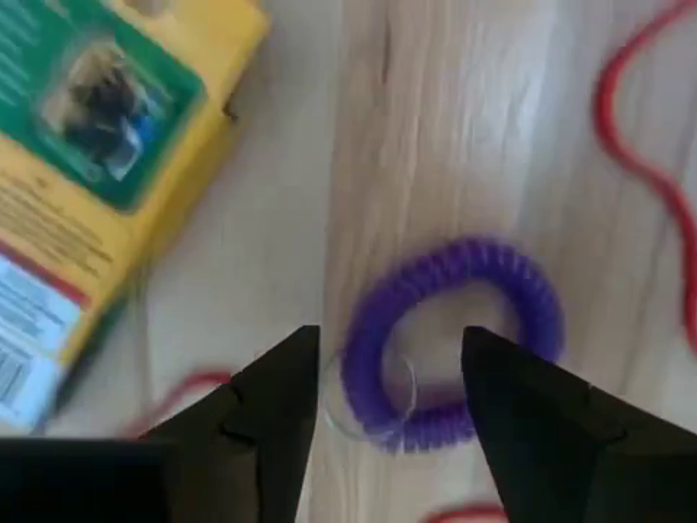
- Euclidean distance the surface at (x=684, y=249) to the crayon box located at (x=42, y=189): 14.3 cm
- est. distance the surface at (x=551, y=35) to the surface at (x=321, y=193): 5.8 cm
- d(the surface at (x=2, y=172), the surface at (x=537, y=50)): 11.5 cm
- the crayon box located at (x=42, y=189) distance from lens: 9.8 cm
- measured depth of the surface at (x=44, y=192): 9.9 cm
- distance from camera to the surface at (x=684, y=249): 10.8 cm
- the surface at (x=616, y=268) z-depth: 11.0 cm
